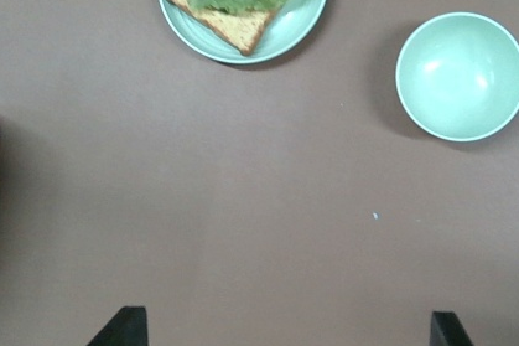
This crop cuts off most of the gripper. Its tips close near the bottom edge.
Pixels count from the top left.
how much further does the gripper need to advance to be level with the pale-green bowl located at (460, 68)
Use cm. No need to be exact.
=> 39
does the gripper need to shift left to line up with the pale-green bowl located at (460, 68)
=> no
